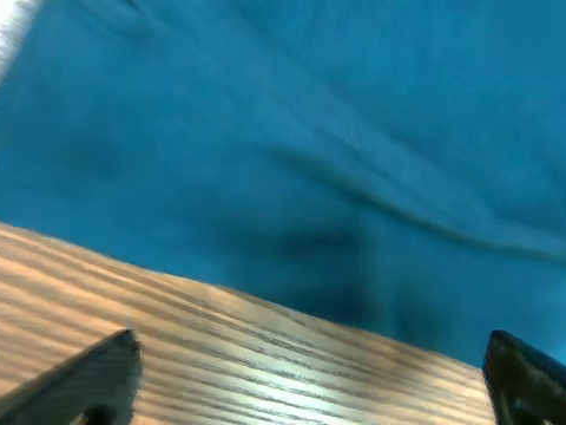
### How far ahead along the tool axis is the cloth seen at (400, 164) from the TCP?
Depth-wise, along the approach, the cloth seen at (400, 164) lies in front of the fingers by 0.12 m.

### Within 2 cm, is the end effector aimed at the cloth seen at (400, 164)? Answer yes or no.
No

